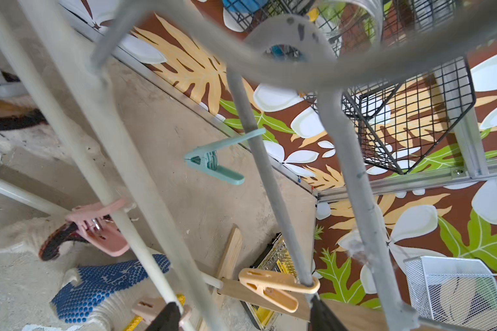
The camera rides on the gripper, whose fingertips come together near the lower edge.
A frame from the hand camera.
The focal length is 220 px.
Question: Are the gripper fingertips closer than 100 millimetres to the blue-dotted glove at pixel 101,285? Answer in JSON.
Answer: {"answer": false}

